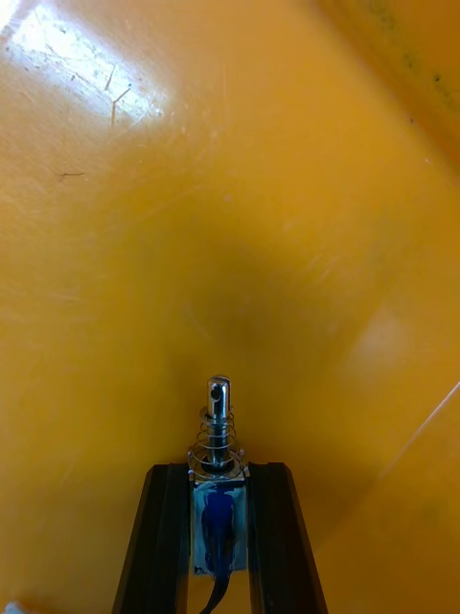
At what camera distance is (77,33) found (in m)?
0.078

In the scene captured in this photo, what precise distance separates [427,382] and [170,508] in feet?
0.279

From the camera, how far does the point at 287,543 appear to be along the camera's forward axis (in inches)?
2.96

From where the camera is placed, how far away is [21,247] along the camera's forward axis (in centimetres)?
8.5

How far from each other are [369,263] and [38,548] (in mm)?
120

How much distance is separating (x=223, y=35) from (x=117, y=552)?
5.44 inches

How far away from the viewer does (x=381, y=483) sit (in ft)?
0.396

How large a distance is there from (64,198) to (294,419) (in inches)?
3.35

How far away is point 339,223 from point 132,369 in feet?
0.217

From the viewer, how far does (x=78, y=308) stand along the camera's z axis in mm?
91

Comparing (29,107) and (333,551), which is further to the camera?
(333,551)

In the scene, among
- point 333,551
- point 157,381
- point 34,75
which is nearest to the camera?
point 34,75

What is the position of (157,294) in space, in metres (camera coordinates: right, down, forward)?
(-0.016, -0.001, 0.094)

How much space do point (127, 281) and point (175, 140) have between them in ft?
0.115

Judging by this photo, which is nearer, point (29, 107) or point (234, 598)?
point (29, 107)

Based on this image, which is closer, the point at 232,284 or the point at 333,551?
the point at 232,284

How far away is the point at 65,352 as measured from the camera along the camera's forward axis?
93mm

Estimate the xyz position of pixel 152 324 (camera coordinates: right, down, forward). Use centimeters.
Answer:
(-1.7, 0.7, 9.5)

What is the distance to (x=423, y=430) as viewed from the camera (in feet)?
0.391

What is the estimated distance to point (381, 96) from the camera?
0.304 ft

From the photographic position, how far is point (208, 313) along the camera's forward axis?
0.098m

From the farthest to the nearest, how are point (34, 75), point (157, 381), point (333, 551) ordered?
1. point (333, 551)
2. point (157, 381)
3. point (34, 75)

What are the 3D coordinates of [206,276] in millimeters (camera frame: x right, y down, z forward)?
(-4, -5, 95)
